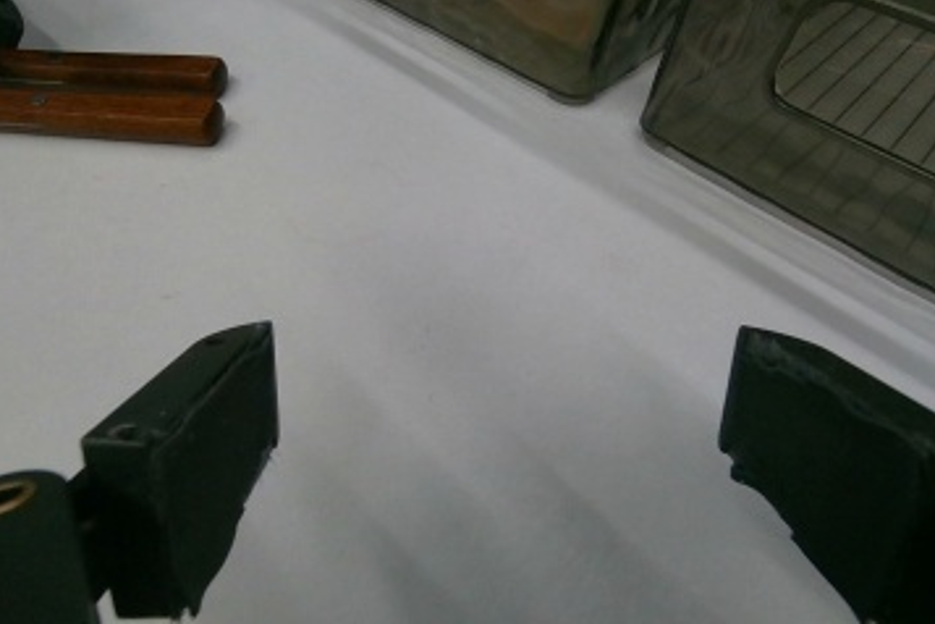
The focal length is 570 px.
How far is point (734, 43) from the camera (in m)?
0.160
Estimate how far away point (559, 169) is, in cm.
18.9
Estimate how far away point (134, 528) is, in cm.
6.2
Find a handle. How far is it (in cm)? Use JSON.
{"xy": [106, 116], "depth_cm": 18.9}
